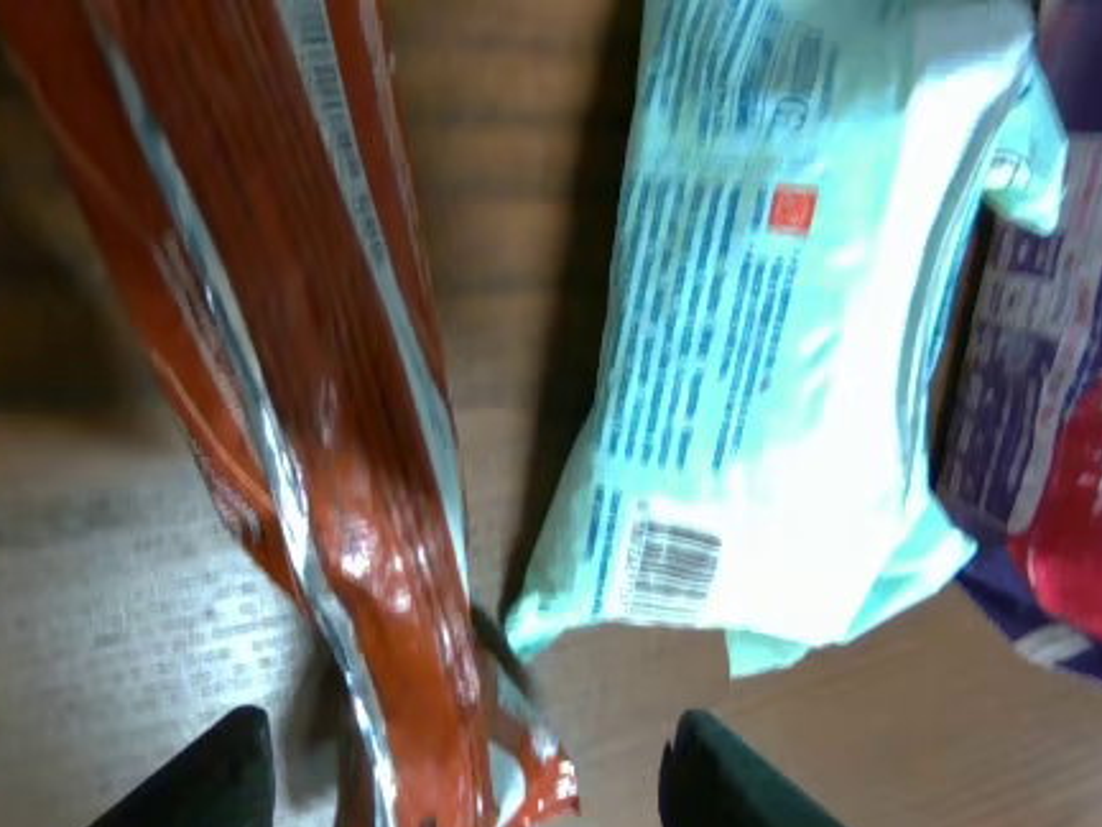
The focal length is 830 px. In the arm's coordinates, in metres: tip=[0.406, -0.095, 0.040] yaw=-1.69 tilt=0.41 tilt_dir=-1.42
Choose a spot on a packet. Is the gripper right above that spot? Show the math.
Packet: at (215, 103)
Where the gripper would land: (413, 685)
Gap right in the image: about -0.018 m
Gap up in the image: about 0.069 m
Image right, in the arm's axes = (cos(yaw), sin(yaw)) = (cos(-1.69), sin(-1.69)) = (-0.119, -0.993)
Image up, in the arm's axes = (-sin(yaw), cos(yaw)) = (0.993, -0.119)
Move = gap right * image right + gap up * image up = -0.018 * (-0.119, -0.993) + 0.069 * (0.993, -0.119) = (0.071, 0.010) m
Goal = tip + move = (0.406, -0.095) + (0.071, 0.010) = (0.477, -0.085) m
Length of the move = sqrt(0.071^2 + 0.010^2) = 0.072 m
Lined up (within 0.02 m)? 0.072 >= 0.02, so no
